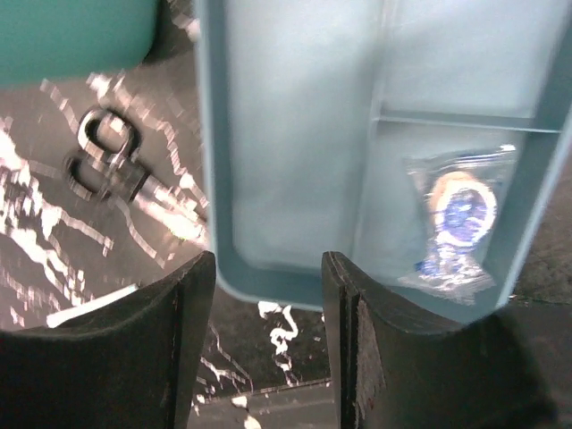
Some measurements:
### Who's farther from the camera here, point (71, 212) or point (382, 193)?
point (71, 212)

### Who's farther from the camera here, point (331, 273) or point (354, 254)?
point (354, 254)

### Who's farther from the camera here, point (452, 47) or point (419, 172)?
point (419, 172)

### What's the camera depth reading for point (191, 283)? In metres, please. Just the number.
0.113

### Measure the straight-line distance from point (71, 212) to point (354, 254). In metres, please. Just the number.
0.187

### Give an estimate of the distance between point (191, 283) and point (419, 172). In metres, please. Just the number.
0.128

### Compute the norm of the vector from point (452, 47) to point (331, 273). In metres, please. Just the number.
0.116

